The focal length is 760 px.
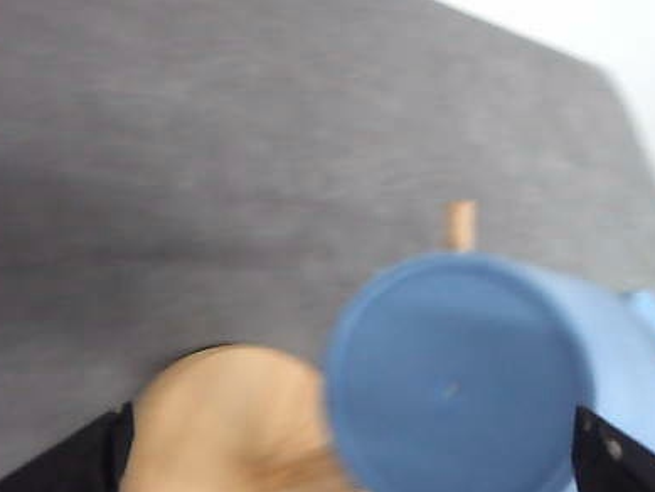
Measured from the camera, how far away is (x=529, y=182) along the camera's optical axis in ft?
2.350

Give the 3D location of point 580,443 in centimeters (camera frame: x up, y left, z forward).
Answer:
(-3.1, -4.0, 12.0)

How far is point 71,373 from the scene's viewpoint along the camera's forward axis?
35.8 cm

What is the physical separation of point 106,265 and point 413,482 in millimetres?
271

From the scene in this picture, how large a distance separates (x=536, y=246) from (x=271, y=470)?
15.24 inches

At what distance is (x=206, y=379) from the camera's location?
389mm

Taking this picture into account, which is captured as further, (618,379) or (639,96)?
(639,96)

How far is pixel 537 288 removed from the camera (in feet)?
0.507

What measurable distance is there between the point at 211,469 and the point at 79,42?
245mm

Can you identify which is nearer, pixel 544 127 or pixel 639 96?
pixel 544 127

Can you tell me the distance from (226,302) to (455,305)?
28.4 centimetres

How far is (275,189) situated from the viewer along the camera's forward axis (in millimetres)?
493

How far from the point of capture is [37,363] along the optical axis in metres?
0.350

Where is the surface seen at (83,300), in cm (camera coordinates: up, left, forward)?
(-2.7, 11.9, 37.6)

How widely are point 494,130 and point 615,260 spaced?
0.194 metres

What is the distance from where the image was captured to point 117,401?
367 millimetres

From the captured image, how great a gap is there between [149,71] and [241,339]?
0.557 feet

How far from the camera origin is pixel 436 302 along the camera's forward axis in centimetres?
16.3

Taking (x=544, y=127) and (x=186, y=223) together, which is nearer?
(x=186, y=223)

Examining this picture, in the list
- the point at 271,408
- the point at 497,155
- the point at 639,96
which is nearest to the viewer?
the point at 271,408

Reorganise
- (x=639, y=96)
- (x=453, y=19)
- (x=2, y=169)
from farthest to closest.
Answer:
1. (x=639, y=96)
2. (x=453, y=19)
3. (x=2, y=169)

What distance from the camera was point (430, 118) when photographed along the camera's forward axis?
64.4 cm

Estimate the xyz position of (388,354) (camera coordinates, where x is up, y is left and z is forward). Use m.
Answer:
(-0.024, -0.013, 0.165)
